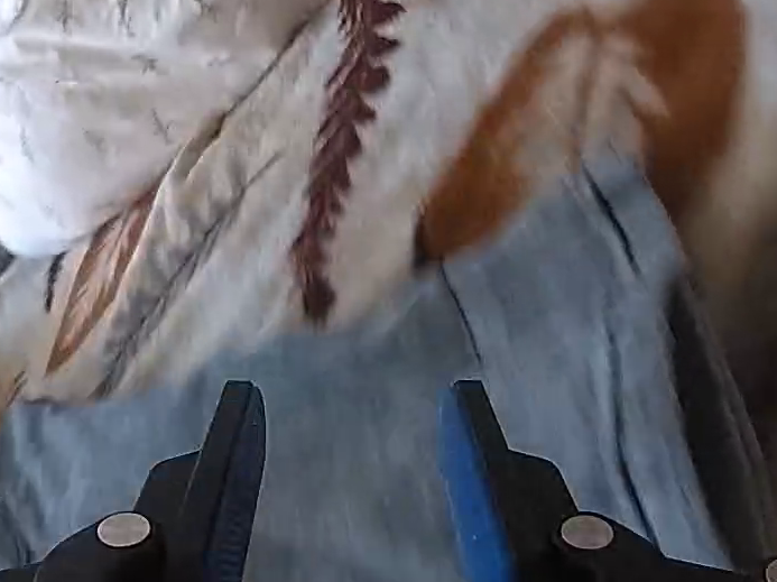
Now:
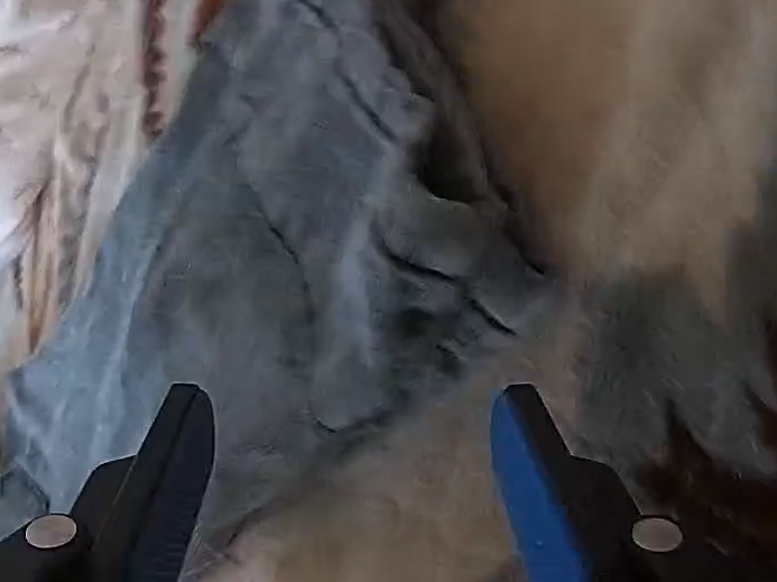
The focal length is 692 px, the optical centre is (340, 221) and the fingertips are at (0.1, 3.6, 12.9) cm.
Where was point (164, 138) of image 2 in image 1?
[341, 337]
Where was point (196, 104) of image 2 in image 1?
[410, 345]
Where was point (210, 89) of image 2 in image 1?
[435, 339]
